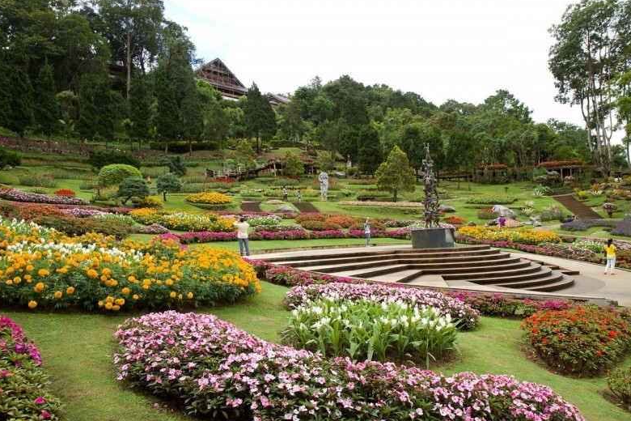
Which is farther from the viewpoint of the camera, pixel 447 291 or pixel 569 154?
pixel 569 154

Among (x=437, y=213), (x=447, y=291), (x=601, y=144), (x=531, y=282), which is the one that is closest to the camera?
(x=447, y=291)

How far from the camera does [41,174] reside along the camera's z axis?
33515 millimetres

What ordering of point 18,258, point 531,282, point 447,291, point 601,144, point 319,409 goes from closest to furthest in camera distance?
point 319,409, point 18,258, point 447,291, point 531,282, point 601,144

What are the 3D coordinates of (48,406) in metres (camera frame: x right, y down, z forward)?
(-2.16, 1.58, 3.27)

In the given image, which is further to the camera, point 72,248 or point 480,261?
point 480,261

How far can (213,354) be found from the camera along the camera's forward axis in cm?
437

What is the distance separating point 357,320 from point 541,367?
3.11m

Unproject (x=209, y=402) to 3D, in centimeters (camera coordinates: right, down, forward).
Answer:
(-96, 174, 366)

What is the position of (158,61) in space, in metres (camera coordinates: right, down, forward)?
(-26.62, -25.11, 68.37)

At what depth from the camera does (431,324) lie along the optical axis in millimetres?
5801

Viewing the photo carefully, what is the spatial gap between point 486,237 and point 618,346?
55.2 ft

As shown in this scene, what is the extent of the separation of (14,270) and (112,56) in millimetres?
74623

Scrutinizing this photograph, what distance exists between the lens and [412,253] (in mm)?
14116

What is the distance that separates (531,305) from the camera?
30.3 ft

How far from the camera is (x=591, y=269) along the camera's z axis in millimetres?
16509

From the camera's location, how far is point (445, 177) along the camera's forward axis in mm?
59299

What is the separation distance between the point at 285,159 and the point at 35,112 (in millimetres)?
27221

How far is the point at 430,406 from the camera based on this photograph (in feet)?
12.5

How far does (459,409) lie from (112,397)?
3313 millimetres

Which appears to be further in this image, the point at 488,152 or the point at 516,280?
the point at 488,152

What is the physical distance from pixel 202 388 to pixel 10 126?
152ft

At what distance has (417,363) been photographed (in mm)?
5812
